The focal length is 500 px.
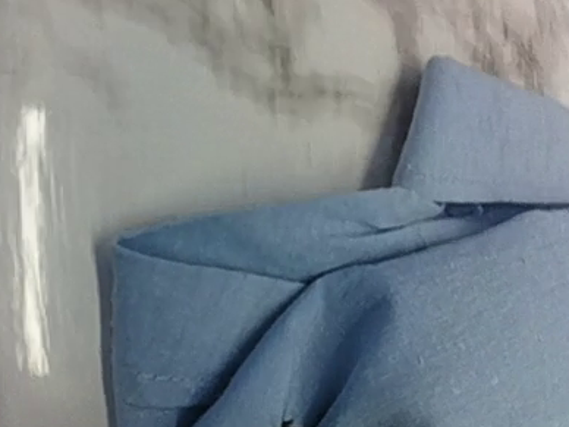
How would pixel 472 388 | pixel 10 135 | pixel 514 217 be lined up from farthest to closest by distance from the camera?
pixel 514 217
pixel 472 388
pixel 10 135

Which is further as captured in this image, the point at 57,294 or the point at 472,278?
the point at 472,278

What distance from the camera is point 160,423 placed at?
0.278 ft

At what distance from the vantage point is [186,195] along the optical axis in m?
0.096

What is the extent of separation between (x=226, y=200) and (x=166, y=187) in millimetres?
14

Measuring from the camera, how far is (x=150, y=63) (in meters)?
0.092

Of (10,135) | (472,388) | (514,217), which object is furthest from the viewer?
(514,217)

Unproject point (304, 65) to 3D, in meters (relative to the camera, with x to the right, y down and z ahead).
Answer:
(0.005, -0.035, 0.115)

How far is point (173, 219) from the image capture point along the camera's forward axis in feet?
0.309

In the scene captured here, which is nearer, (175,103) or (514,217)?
(175,103)

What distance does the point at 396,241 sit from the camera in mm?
112

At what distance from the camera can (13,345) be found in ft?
0.246

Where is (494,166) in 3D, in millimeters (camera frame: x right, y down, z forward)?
(62, -13, 137)

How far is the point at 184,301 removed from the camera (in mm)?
88

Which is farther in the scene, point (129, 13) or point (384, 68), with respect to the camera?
point (384, 68)

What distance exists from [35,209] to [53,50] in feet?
0.095

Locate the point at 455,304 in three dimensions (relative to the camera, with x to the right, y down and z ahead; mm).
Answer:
(38, 20, 105)

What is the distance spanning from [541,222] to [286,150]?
82 mm

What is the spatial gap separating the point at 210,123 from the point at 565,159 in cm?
14.3

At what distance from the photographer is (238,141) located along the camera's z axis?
10.4cm

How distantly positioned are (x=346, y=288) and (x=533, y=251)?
65 millimetres

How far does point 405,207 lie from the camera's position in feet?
0.377

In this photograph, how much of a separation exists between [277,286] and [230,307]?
0.011 meters
